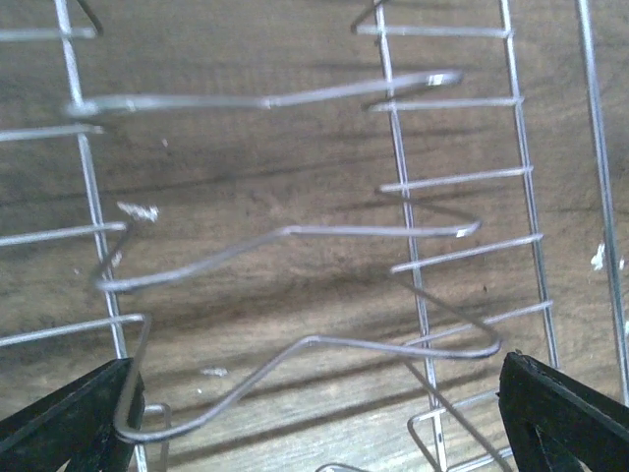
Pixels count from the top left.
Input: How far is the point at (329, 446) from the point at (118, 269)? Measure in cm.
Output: 11.7 centimeters
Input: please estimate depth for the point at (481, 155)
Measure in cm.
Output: 19.0 centimeters
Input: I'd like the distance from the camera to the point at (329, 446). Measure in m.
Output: 0.170 meters
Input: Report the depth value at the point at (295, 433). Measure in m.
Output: 0.166 meters
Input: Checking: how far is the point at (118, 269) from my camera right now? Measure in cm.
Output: 14.8 centimeters
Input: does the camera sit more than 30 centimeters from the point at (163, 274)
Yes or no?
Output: no
